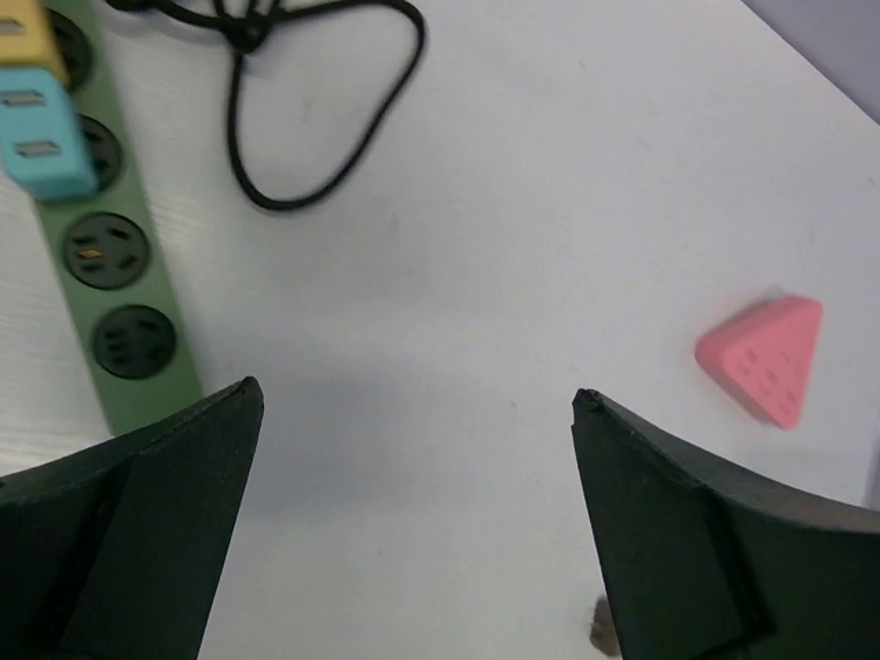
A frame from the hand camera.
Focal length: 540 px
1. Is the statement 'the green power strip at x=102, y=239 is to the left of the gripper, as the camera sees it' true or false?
true
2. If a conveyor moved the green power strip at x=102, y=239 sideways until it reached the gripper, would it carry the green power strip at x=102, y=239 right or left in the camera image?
right
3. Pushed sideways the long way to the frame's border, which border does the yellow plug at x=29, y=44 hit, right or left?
right
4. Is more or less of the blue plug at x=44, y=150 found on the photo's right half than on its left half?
less
